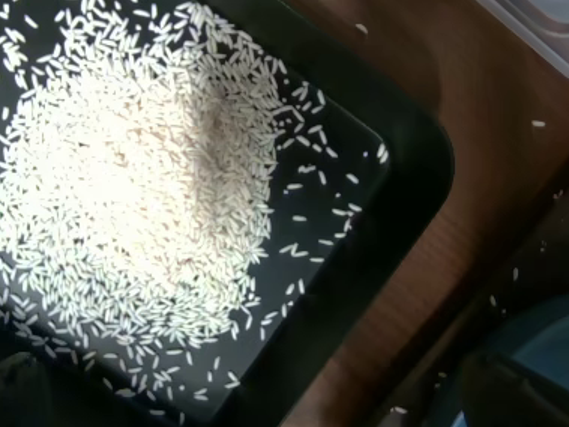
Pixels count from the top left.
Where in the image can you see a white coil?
not in this picture

